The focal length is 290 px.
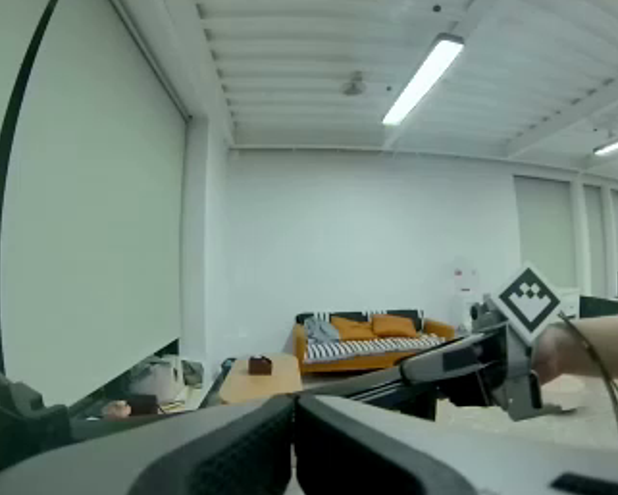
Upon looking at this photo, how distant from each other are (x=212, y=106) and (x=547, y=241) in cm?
523.2

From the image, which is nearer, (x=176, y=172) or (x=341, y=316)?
(x=176, y=172)

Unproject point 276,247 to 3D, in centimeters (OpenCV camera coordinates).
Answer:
(-40.8, 0.0, 359.6)

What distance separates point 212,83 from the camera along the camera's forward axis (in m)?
2.36

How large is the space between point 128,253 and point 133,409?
85.9cm

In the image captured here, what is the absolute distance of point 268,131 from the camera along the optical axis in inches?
141.78

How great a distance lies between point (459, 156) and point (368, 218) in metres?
1.80

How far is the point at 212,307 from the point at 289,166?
6.820 ft

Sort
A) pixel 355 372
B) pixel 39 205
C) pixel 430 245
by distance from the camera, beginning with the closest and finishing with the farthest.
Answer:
pixel 39 205, pixel 355 372, pixel 430 245

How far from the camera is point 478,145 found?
3.95 metres

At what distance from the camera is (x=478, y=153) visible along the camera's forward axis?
156.07 inches

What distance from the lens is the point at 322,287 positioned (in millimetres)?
3615

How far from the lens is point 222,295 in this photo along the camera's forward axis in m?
3.10

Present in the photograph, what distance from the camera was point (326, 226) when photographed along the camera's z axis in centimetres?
370.2

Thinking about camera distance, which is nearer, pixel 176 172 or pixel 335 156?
pixel 176 172

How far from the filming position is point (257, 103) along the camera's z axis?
9.707 feet

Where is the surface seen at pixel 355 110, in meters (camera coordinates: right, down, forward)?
(0.543, -1.580, 3.175)

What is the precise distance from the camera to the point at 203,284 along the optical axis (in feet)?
7.93

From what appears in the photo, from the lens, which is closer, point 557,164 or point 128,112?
point 128,112

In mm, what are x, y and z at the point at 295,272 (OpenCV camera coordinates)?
(-167, 313, 3593)

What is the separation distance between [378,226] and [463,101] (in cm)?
182.2

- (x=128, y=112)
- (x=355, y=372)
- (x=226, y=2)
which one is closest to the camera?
(x=128, y=112)

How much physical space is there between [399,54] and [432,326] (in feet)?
9.92
